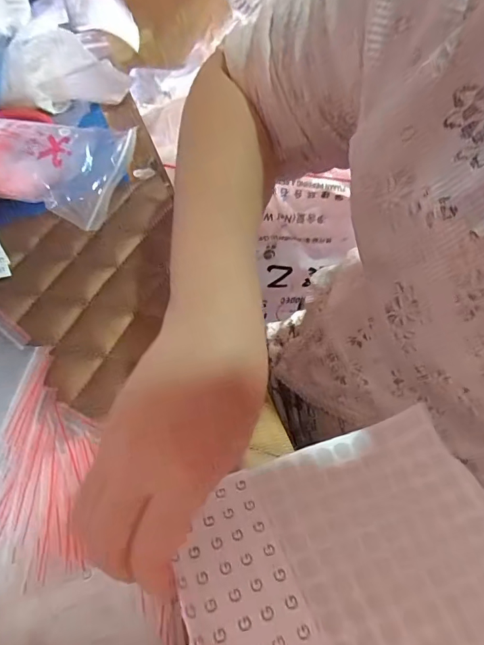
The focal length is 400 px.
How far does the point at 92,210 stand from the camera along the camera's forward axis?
335 millimetres

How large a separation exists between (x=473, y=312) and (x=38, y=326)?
0.29m

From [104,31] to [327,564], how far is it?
2.070 feet

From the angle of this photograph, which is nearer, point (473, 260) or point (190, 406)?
point (190, 406)

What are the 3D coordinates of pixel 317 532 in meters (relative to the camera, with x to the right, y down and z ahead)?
(0.038, 0.107, 0.196)

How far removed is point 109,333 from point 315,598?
0.22 meters

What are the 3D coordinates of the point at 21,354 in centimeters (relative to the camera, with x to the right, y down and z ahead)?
(-16.6, 2.6, 29.4)

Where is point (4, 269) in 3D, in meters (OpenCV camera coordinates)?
(-0.200, -0.043, 0.335)

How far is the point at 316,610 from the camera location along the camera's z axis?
0.17 metres

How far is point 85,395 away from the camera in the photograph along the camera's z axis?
28.4 cm

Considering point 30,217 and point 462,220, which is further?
point 30,217

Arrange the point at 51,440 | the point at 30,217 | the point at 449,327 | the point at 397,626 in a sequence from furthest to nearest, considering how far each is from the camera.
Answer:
the point at 30,217 → the point at 51,440 → the point at 449,327 → the point at 397,626

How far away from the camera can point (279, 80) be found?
23.6 cm

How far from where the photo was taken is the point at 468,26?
0.16 meters

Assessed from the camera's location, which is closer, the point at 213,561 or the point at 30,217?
the point at 213,561

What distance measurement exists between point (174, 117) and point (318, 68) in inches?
13.22

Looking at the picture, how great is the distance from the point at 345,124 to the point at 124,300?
19.8cm

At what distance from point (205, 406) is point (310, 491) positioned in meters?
0.10

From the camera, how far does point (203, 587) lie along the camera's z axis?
0.18 metres

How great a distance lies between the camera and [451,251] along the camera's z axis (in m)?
0.18

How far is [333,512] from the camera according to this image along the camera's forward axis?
20.3 centimetres

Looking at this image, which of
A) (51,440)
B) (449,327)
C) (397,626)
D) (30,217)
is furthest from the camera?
(30,217)

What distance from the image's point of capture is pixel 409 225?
19.4 cm
